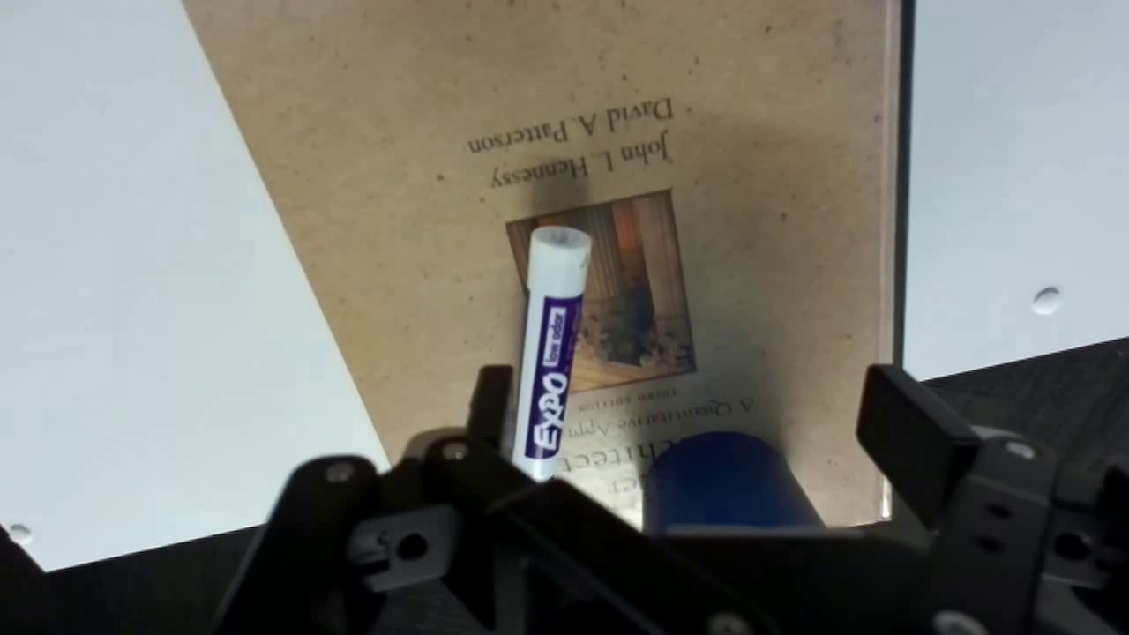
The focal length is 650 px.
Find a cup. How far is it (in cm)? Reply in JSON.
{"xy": [727, 484], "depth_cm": 21.4}
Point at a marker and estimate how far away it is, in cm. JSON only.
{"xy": [550, 361], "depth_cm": 20.8}
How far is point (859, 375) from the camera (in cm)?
22.9
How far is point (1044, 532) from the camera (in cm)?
8.8
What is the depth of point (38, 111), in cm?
27.6
